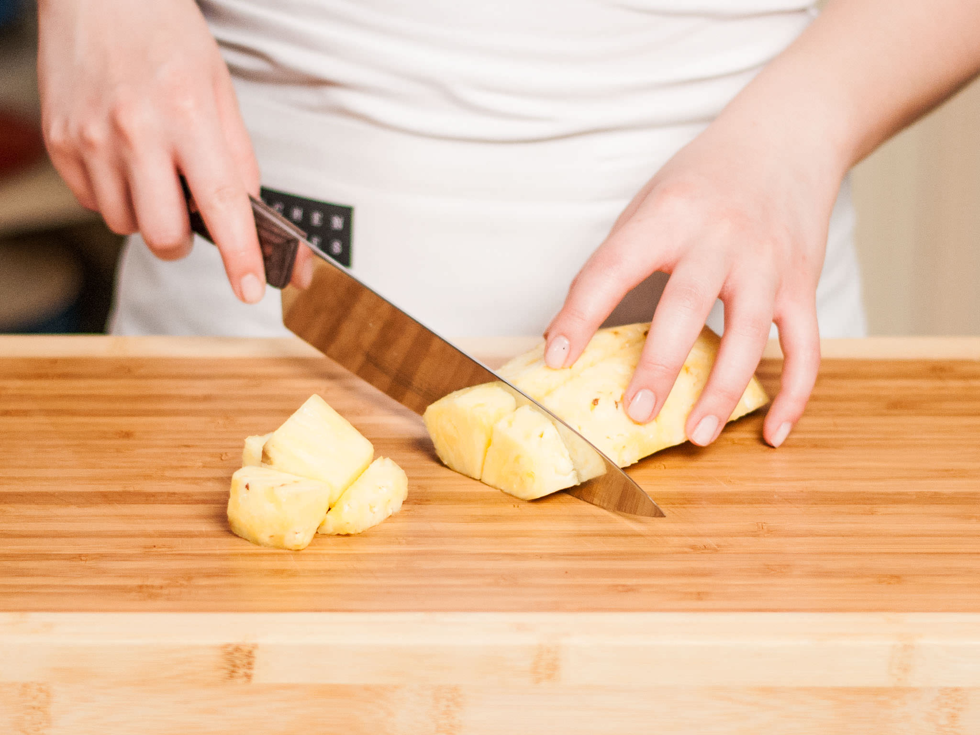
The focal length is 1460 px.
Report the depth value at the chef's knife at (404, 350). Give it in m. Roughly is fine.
Estimated at 0.69 metres.
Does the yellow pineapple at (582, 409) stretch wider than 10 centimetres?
No
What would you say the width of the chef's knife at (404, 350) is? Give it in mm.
Something like 37 millimetres.
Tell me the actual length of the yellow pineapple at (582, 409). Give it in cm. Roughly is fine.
It measures roughly 14 centimetres.
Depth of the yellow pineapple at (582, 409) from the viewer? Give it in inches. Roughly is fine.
Maybe 25 inches.
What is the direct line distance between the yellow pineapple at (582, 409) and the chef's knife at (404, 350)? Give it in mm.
About 95 millimetres.
